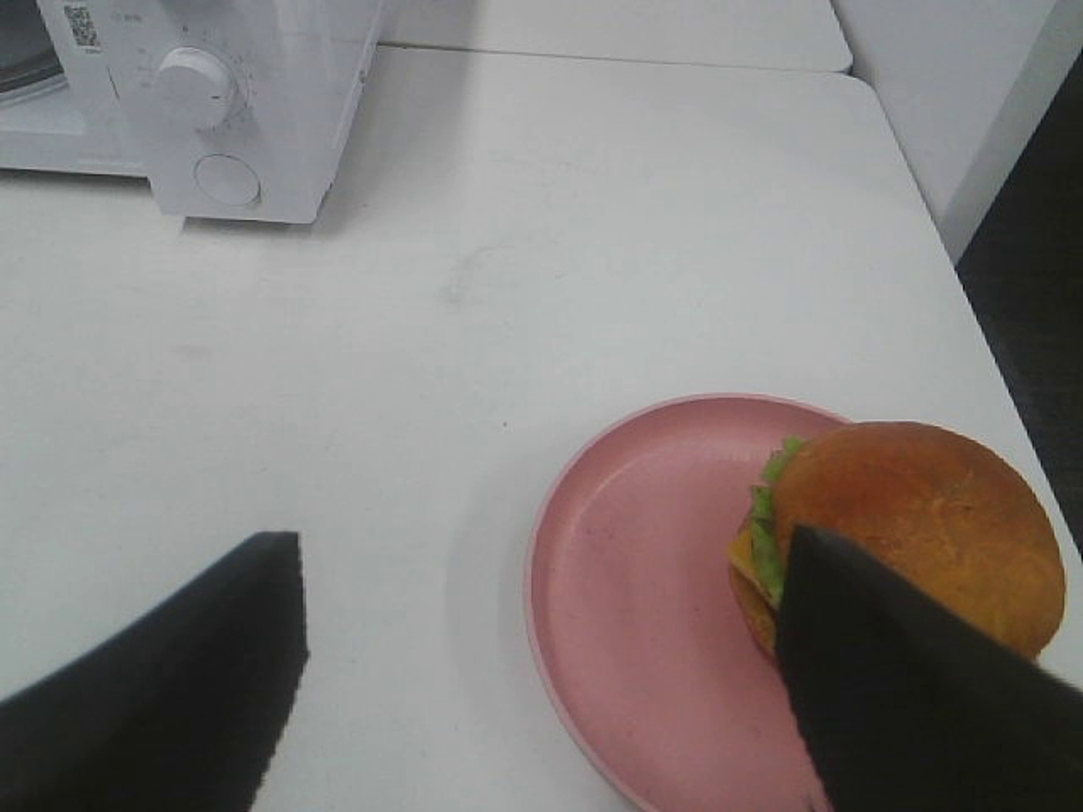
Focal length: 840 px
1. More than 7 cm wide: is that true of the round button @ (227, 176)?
No.
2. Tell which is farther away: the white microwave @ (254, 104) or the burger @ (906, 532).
white microwave
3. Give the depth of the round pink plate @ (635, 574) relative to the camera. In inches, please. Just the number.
15
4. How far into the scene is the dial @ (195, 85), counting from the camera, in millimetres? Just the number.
425
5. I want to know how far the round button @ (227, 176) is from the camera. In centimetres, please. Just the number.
49
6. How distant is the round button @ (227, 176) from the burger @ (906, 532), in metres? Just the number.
0.40
